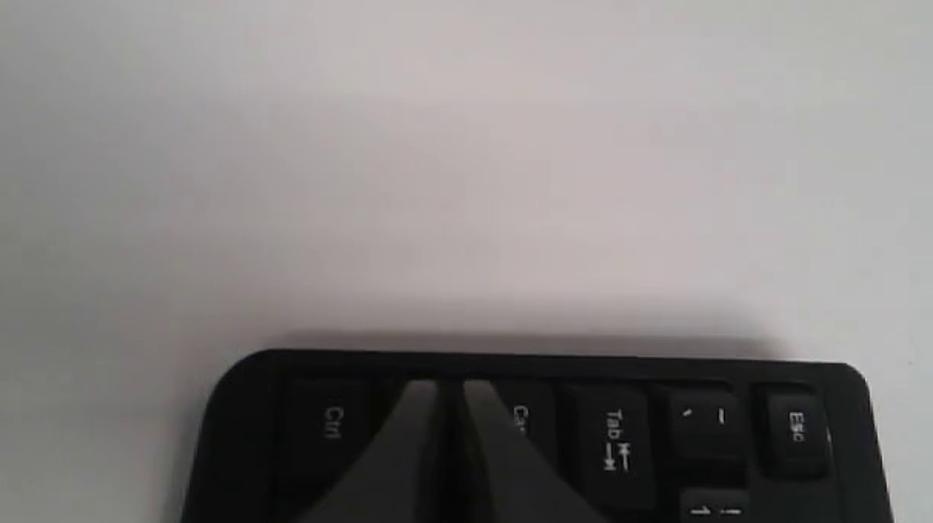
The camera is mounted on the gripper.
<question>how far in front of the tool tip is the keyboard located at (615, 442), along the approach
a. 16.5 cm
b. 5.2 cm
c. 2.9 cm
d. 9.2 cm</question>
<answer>c</answer>
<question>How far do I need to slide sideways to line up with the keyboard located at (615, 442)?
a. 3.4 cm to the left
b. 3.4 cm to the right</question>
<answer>b</answer>
